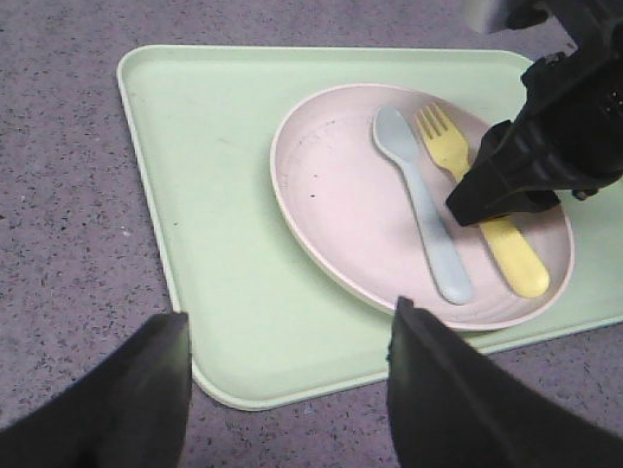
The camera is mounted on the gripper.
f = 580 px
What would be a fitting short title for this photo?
Gripper Reaching for Pastel Cutlery

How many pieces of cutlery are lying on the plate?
There are two pieces of cutlery on the plate.

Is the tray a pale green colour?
Yes, it is pale green.

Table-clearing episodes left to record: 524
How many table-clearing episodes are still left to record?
There are 524 episodes left to record.

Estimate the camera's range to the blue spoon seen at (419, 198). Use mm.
385

